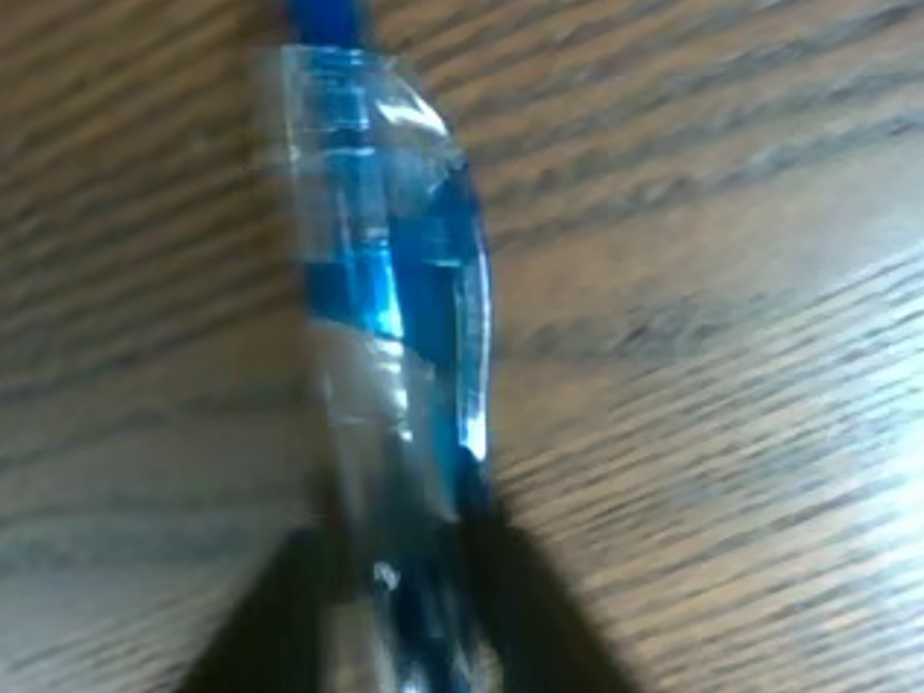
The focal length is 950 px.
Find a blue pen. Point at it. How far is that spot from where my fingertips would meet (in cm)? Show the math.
Where the fingertips would meet: at (410, 573), depth ≈ 9.5 cm
Blue pen: at (372, 159), depth ≈ 9.1 cm
Ahead = object depth - fingertip depth = 9.1 - 9.5 = -0.4 cm
Right of the fingertips ≈ -0.4 cm
Down from the fingertips ≈ -4.1 cm
Straight-line distance = √(ahead² + right² + down²) = √((-0.4)² + (-0.4)² + (-4.1)²) = 4.1 cm
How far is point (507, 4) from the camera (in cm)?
8.7
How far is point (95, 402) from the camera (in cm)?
9.9
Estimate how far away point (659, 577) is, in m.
0.099
